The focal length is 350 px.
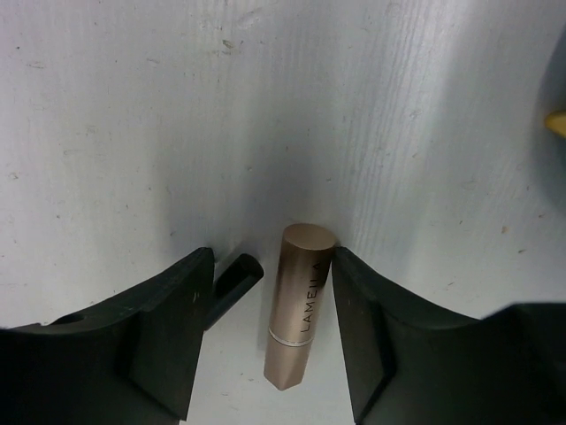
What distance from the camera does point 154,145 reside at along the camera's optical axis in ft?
0.426

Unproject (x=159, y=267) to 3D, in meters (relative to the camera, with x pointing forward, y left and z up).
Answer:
(0.154, 0.056, -0.023)

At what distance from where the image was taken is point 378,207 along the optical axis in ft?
0.469

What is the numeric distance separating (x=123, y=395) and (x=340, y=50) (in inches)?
4.58

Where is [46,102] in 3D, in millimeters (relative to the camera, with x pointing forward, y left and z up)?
(122, 85, 41)

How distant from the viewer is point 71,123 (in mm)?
126

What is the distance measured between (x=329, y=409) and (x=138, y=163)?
17.0 cm

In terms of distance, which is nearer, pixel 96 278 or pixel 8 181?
pixel 8 181

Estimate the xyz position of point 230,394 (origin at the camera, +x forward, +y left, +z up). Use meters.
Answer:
(0.192, 0.031, -0.099)

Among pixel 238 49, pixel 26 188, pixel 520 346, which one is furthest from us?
pixel 26 188

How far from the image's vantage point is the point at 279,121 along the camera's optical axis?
0.127 m

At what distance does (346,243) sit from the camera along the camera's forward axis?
5.92 inches

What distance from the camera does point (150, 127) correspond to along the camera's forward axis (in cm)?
12.7

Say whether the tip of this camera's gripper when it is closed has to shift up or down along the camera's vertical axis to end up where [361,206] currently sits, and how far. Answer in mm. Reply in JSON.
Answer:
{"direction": "up", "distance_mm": 21}

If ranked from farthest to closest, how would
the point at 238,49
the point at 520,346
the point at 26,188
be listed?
the point at 26,188
the point at 238,49
the point at 520,346

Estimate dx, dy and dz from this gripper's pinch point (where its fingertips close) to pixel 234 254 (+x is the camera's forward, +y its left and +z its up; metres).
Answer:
(0.002, 0.016, 0.000)

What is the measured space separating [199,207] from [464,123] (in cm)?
10.8

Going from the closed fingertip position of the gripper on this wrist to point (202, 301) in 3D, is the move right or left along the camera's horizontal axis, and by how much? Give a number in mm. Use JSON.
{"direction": "left", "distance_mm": 26}

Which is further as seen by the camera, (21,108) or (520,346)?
(21,108)

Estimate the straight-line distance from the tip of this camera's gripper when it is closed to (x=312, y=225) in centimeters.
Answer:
2.2

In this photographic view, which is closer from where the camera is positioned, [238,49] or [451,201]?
[238,49]

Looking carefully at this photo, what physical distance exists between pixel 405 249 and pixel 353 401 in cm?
7.0

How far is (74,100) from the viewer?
0.122 meters

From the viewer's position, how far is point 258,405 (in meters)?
0.196

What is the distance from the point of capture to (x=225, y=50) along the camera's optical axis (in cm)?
11.6

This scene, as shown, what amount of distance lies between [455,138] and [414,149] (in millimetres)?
16

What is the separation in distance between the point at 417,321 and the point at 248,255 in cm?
9.3
